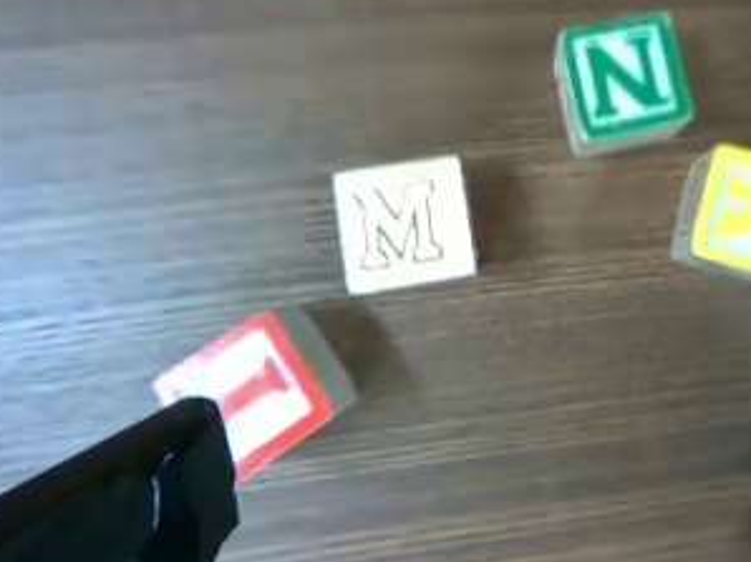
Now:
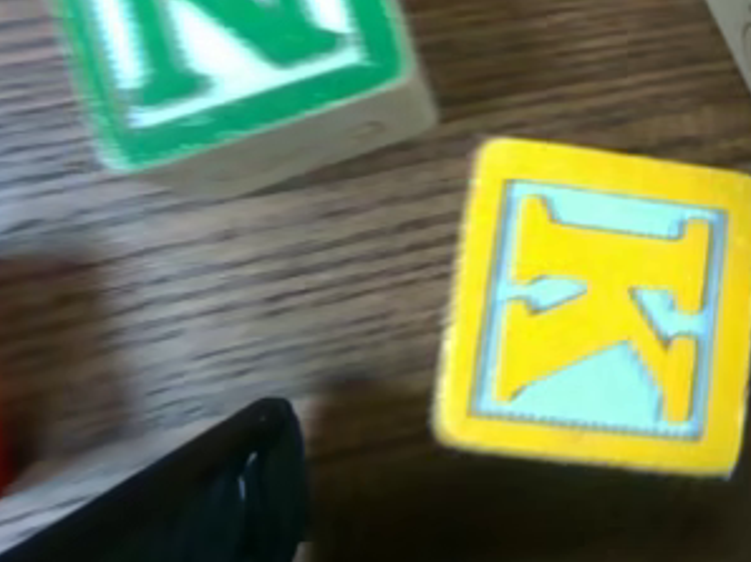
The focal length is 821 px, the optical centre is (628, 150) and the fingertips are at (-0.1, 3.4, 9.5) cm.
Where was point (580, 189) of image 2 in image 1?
out of view
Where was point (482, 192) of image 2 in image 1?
[715, 164]
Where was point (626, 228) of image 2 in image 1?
out of view
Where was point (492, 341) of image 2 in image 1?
[715, 220]
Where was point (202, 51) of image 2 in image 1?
[617, 98]
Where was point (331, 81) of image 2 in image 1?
[663, 115]
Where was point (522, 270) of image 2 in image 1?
[728, 196]
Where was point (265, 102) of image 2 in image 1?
[639, 120]
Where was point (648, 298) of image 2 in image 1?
out of view
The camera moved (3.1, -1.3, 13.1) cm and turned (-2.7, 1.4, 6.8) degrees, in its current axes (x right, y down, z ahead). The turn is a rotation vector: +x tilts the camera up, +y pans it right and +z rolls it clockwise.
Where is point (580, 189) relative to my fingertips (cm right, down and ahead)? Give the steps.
Same point in image 1: out of view, so can't triangulate
Depth ≈ 8.1 cm
Right of the camera = (x − centre x) × depth / focal length = (580 − 628) × 8.1 / 821 = -0.5 cm
Down from the camera = (y − centre y) × depth / focal length = (189 − 150) × 8.1 / 821 = 0.4 cm
From the fingertips = (right, down, depth) − fingertips = (-0.5, 0.4, 8.1) − (-0.1, 3.4, 9.5) = (-0.4, -3.0, -1.4) cm
Would the fingertips close on that exact spot? no
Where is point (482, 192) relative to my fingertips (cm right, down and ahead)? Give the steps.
Same point in image 1: (715, 164)
Lens distortion: small
Corrected for the turn = (715, 164) rotated by (2.7, -1.4, -6.8) degrees = (694, 116)
Parallax in x = 694 − 482 = 212 px
Pixels from centre = 694 − 628 = 66 px
Depth = (focal length × move right − pixels from centre × move ahead) / parallax = (821 × 3.1 − 66 × 13.1) / 212 = (2545.1 − 864.6) / 212 = 1680.5 / 212 = 7.9 cm
Right of the camera = (x − centre x) × depth / focal length = (482 − 628) × 7.9 / 821 = -1.4 cm
Down from the camera = (y − centre y) × depth / focal length = (192 − 150) × 7.9 / 821 = 0.4 cm
From the fingertips = (right, down, depth) − fingertips = (-1.4, 0.4, 7.9) − (-0.1, 3.4, 9.5) = (-1.3, -3.0, -1.6) cm
Would the fingertips close on that exact spot? no
